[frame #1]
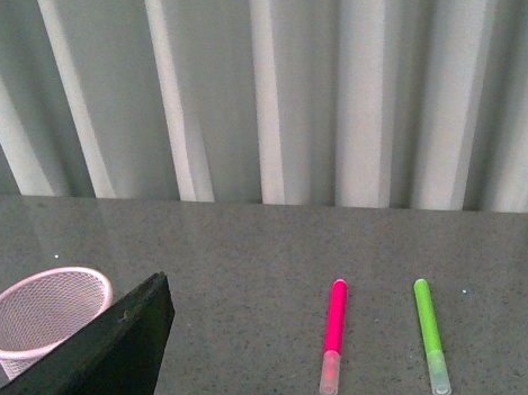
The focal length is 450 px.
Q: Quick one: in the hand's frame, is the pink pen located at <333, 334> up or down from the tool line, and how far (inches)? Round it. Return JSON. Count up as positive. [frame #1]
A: {"up_in": -10}
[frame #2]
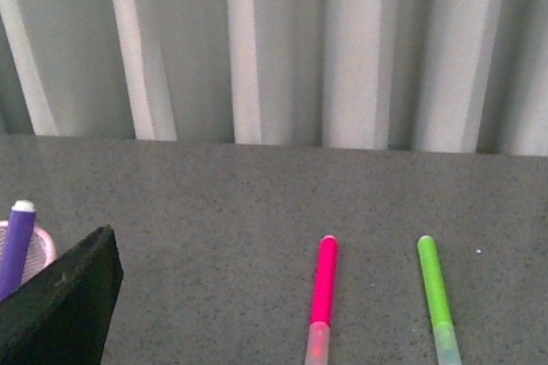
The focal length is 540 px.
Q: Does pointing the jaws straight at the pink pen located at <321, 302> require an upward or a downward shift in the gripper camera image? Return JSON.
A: {"estimate": "down"}
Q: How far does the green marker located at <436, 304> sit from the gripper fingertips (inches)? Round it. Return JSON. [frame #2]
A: {"estimate_in": 14}
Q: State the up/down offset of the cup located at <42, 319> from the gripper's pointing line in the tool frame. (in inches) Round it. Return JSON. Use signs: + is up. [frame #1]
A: {"up_in": -8}
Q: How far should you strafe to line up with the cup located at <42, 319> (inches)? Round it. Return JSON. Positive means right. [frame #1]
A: {"right_in": -9}
